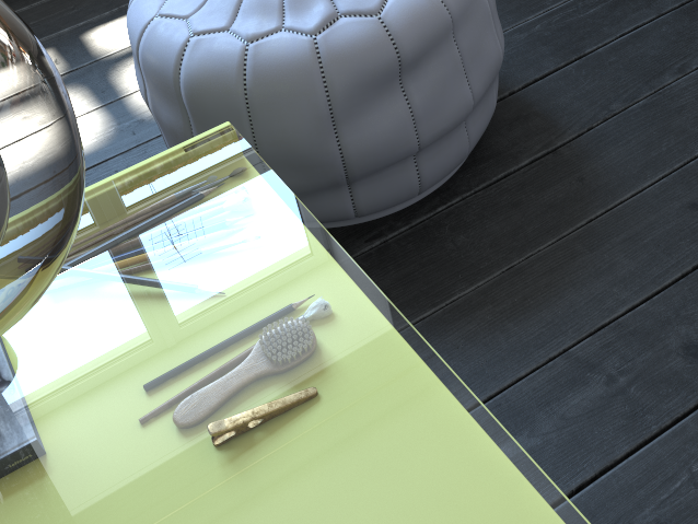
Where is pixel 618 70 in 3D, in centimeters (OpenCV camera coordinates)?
(50, -35, 173)

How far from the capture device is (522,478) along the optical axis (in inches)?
397

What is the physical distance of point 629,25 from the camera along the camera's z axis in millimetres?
1824

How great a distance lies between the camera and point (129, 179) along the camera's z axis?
35.1 ft

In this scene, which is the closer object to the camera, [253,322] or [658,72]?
[658,72]

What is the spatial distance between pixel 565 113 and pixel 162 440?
32.0ft

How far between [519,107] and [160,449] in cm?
972

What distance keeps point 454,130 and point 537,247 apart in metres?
0.23

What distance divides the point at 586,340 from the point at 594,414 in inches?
4.7

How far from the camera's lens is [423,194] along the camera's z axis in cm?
159

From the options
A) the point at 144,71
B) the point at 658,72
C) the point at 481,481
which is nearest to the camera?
the point at 144,71

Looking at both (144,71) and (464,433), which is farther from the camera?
(464,433)

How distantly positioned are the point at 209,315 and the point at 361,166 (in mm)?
9601

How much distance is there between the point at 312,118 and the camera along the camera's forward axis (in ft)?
4.44

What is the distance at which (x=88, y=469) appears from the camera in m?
10.8

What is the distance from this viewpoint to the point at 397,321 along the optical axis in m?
10.5

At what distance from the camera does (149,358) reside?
10.9m

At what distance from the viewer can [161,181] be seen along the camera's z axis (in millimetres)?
10676

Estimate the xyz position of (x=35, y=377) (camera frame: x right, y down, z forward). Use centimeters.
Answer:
(-339, 124, 1088)

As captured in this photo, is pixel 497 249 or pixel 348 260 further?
pixel 348 260

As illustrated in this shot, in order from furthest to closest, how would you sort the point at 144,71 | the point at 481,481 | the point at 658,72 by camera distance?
the point at 481,481, the point at 658,72, the point at 144,71

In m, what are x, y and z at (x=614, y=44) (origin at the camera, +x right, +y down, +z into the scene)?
(0.51, -0.42, 1.79)

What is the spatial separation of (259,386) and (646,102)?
9443 mm
